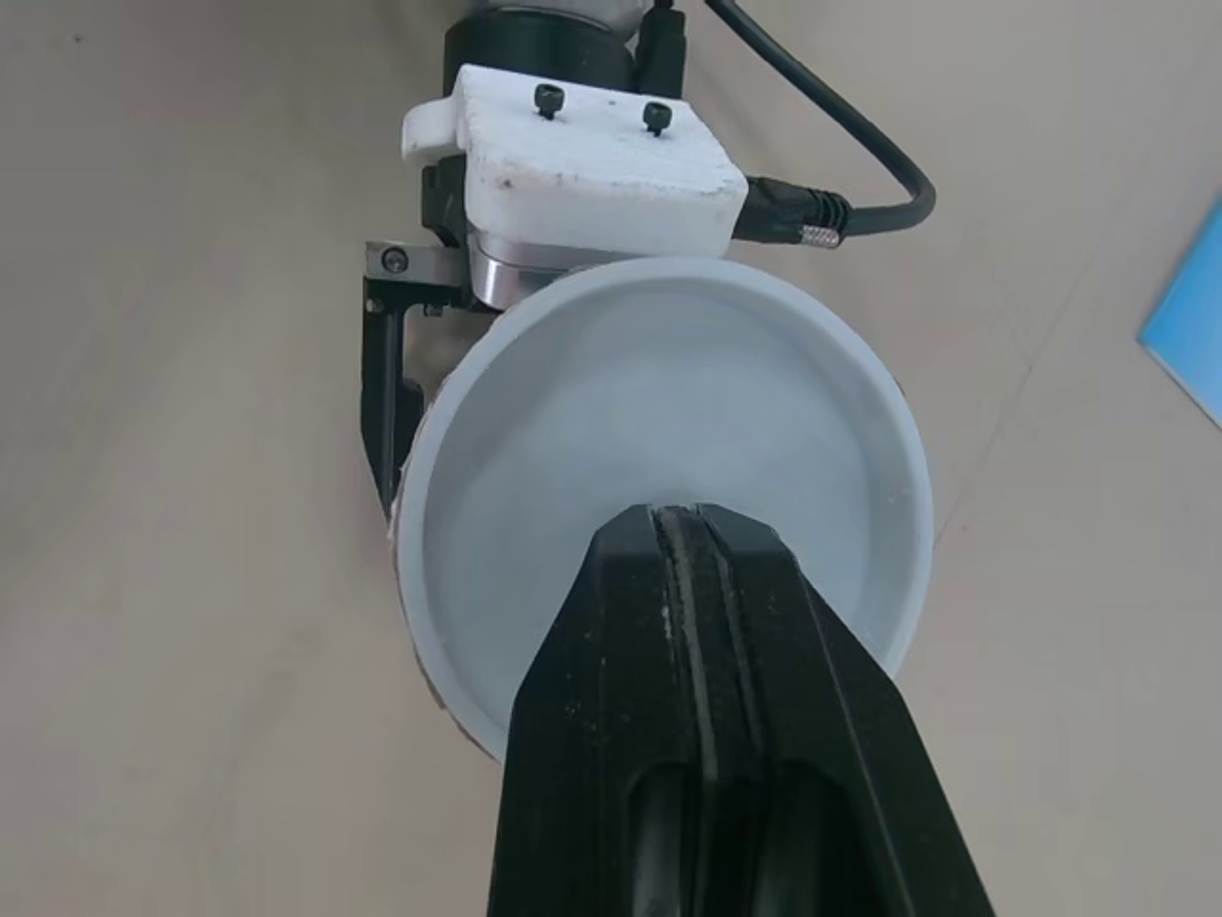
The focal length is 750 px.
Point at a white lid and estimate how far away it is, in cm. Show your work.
Location: (652, 381)
Endpoints: (398, 544), (917, 433)
Size in the image = √((917 − 398)² + (544 − 433)²) = 531 px
Actual size ≈ 7.0 cm
Depth = focal length × actual size ÷ size in the image = 750 × 7.0 ÷ 531 = 9.9 cm
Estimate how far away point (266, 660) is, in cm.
20.5
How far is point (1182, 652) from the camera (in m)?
0.302
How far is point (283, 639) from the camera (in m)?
0.206
